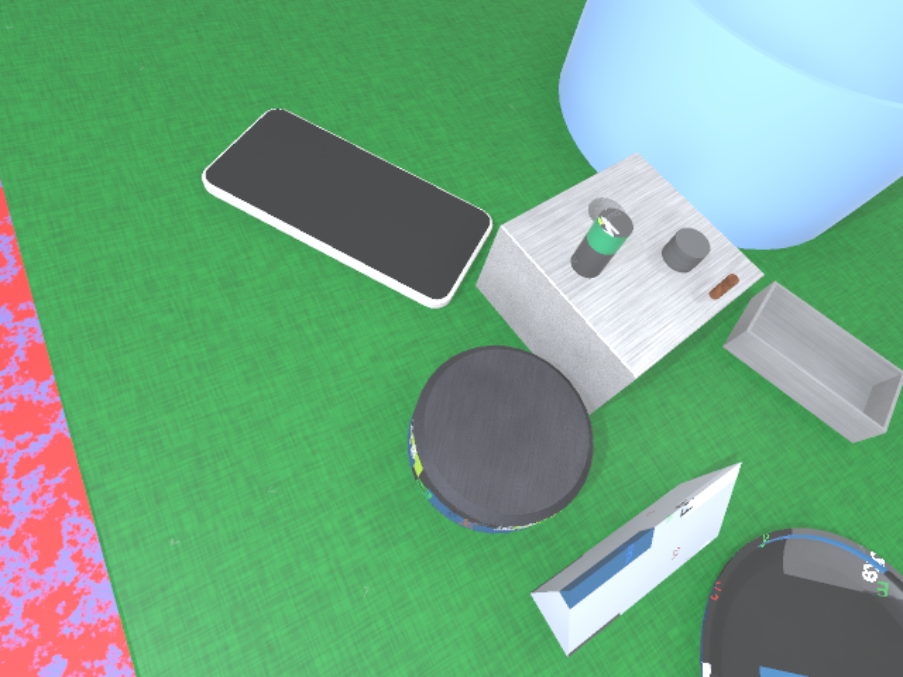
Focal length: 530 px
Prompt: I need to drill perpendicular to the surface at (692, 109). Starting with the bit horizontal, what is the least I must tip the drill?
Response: 1 degree

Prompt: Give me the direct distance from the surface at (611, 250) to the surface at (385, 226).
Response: 13.4 cm

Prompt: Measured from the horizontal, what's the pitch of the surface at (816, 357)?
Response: 0 degrees

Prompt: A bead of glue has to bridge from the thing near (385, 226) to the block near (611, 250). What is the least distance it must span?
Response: 0.8 cm

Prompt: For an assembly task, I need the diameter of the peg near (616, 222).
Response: 1.6 cm

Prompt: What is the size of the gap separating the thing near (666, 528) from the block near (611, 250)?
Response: 5.4 cm

